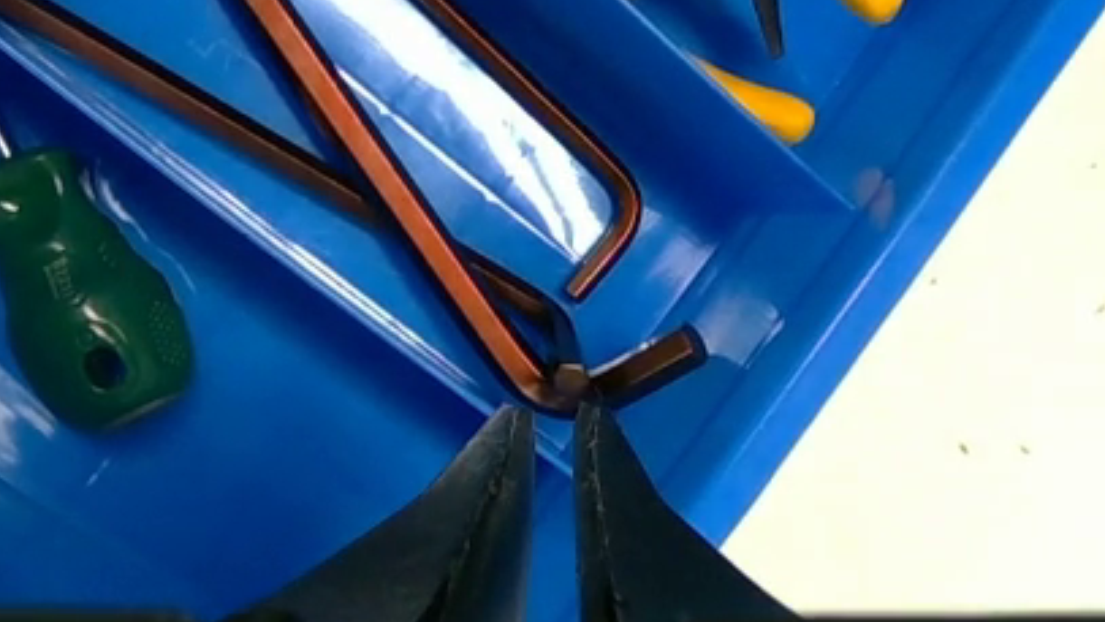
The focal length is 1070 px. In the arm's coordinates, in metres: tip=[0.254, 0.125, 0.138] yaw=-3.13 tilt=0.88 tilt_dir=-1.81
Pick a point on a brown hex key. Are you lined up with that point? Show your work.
Brown hex key: at (557, 387)
Where the gripper would land, going straight down: (440, 366)
Error right in the picture ≈ 0.026 m
Error up in the picture ≈ -0.004 m
Picture right, in the arm's axes = (cos(yaw), sin(yaw)) = (cos(-3.13), sin(-3.13)) = (-1.000, -0.012)
Picture up, in the arm's axes = (-sin(yaw), cos(yaw)) = (0.012, -1.000)
Move = error right * picture right + error up * picture up = 0.026 * (-1.000, -0.012) + (-0.004) * (0.012, -1.000) = (-0.026, 0.004) m
New position = tip + move = (0.254, 0.125) + (-0.026, 0.004) = (0.228, 0.129) m
Length of the move = sqrt((-0.026)^2 + 0.004^2) = 0.026 m
Lined up (within 0.02 m)? 0.026 >= 0.02, so no
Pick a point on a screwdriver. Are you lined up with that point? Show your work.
Screwdriver: at (99, 338)
Where the gripper would land, going straight down: (440, 366)
Error right in the picture ≈ -0.072 m
Error up in the picture ≈ 0.009 m
Picture right, in the arm's axes = (cos(yaw), sin(yaw)) = (cos(-3.13), sin(-3.13)) = (-1.000, -0.012)
Picture up, in the arm's axes = (-sin(yaw), cos(yaw)) = (0.012, -1.000)
Move = error right * picture right + error up * picture up = -0.072 * (-1.000, -0.012) + 0.009 * (0.012, -1.000) = (0.072, -0.008) m
New position = tip + move = (0.254, 0.125) + (0.072, -0.008) = (0.326, 0.117) m
Length of the move = sqrt(0.072^2 + (-0.008)^2) = 0.072 m
Lined up (within 0.02 m)? 0.072 >= 0.02, so no
